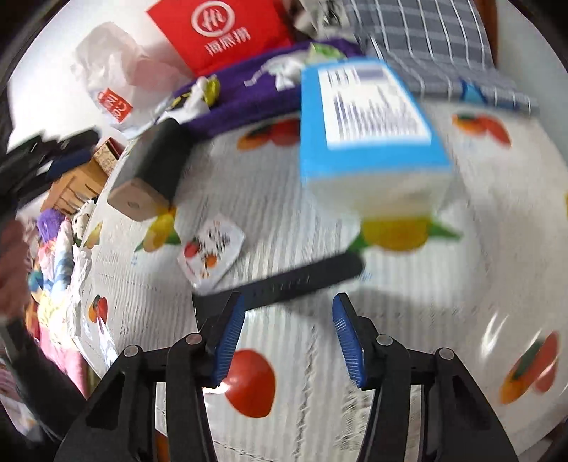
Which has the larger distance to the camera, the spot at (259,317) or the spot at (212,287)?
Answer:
The spot at (212,287).
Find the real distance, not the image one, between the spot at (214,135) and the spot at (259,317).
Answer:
245 mm.
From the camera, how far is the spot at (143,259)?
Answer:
215 mm.
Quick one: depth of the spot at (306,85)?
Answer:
151 mm.
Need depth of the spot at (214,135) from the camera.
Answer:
263 mm.
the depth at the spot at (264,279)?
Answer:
156 mm.
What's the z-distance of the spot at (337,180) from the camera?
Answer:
111 mm.
